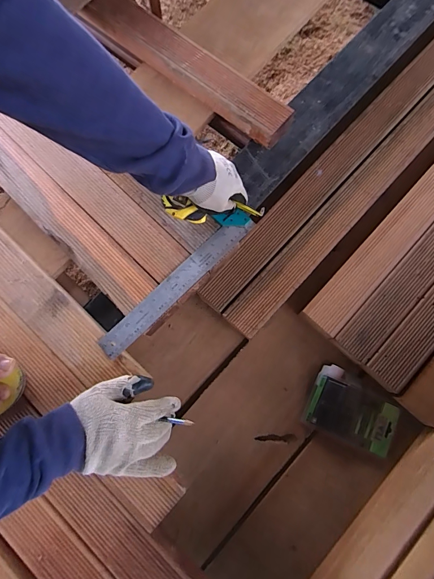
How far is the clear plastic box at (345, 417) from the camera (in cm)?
58.8
